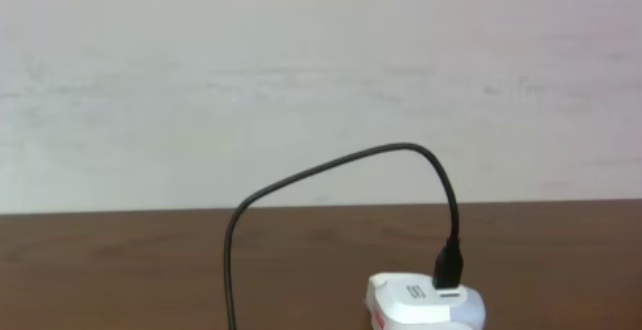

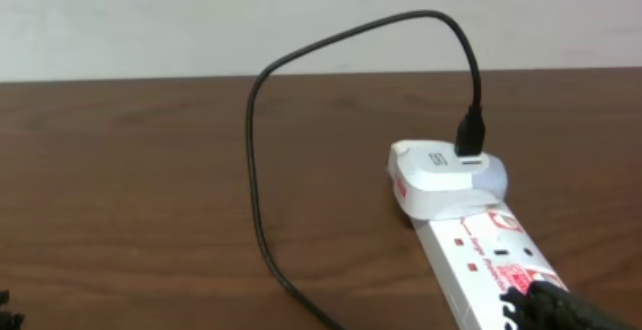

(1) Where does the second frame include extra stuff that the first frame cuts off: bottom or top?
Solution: bottom
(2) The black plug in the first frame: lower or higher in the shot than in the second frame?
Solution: lower
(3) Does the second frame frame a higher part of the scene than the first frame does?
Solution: no
